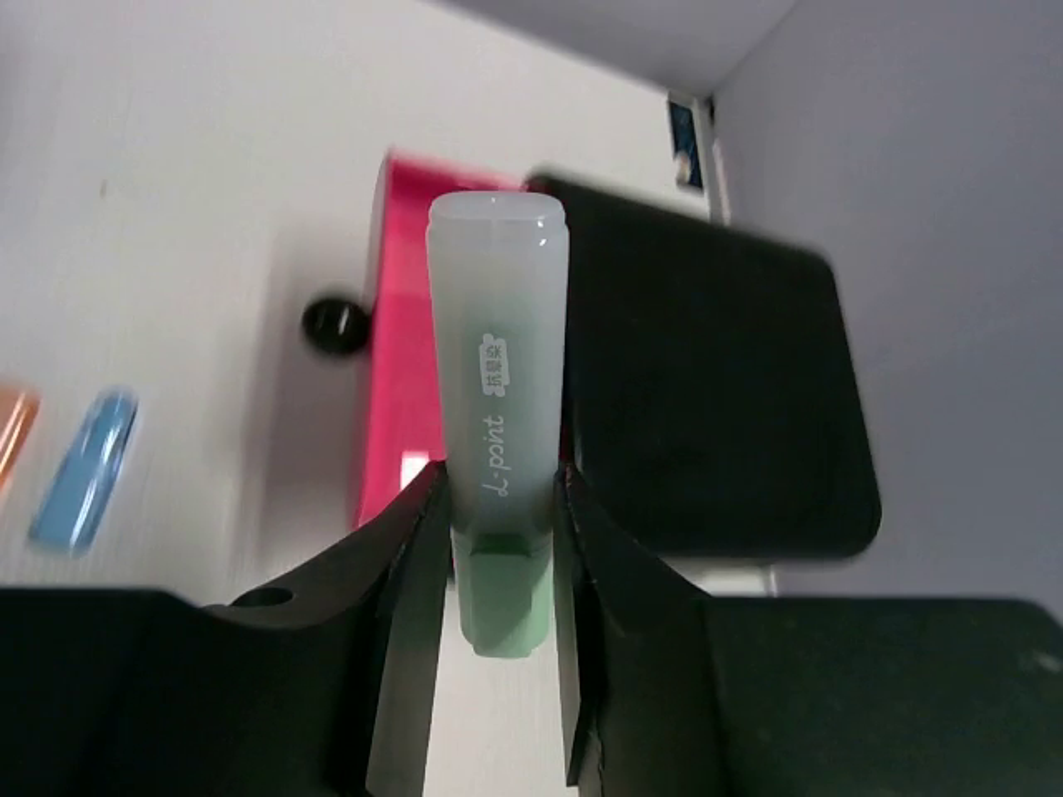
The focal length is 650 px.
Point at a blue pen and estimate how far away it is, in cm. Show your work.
Location: (75, 502)
Opposite edges: (54, 548), (129, 394)
Apparent span = √((129 - 54)² + (548 - 394)²) = 171 px
True span ≈ 8.6 cm
Depth = focal length × true span / apparent span = 650 × 8.6 / 171 = 32.7 cm
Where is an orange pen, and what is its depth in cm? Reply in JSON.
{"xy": [20, 405], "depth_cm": 33.0}
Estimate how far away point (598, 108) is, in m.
0.61
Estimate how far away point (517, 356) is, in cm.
11.7
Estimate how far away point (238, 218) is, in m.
0.42
